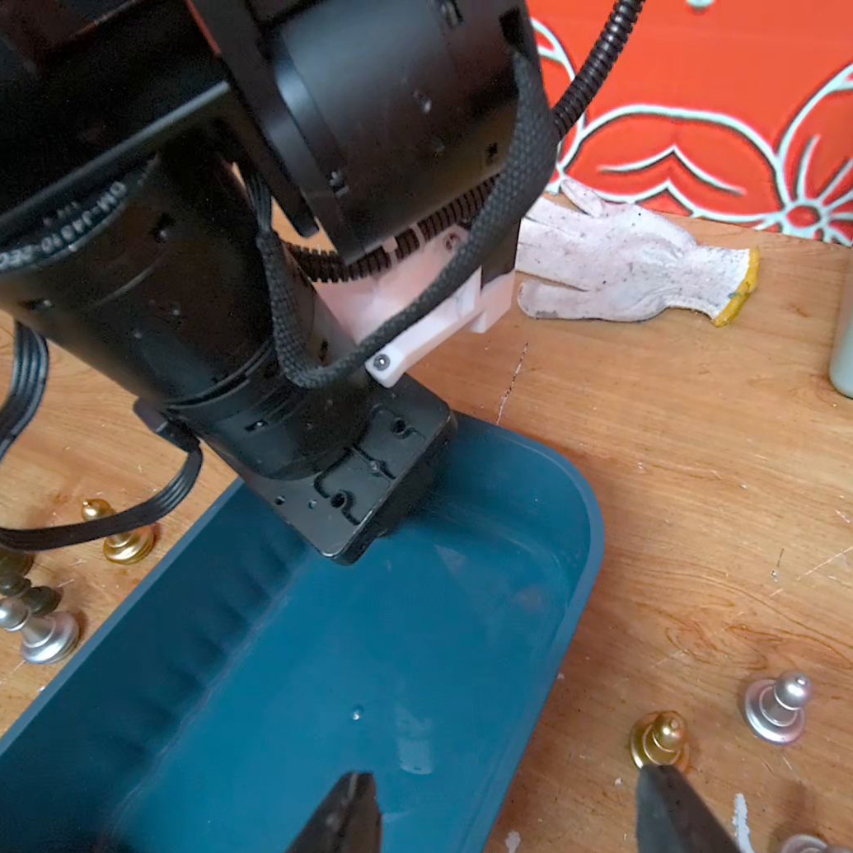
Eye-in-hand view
<question>If the robot picked up the silver pawn @ (774, 698), would it need to carry it left or right to reach the glove @ (631, 265)? Return JSON.</question>
<answer>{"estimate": "left"}</answer>
<question>Which way do we move the gold pawn @ (658, 739) to line it up with the gripper, right or left in the photo? Return JSON.</question>
<answer>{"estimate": "left"}</answer>
<question>So to get the glove @ (631, 265) to the gold pawn @ (658, 739), are we moving it closer to the camera or farther from the camera? Return JSON.</question>
<answer>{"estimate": "closer"}</answer>
<question>With the silver pawn @ (774, 698) as the destination, does the glove @ (631, 265) travel closer to the camera or farther from the camera? Return JSON.</question>
<answer>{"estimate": "closer"}</answer>
<question>If the goal is to widen the gap to the glove @ (631, 265), should the gripper travel up or down in the image? Return JSON.</question>
<answer>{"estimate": "down"}</answer>
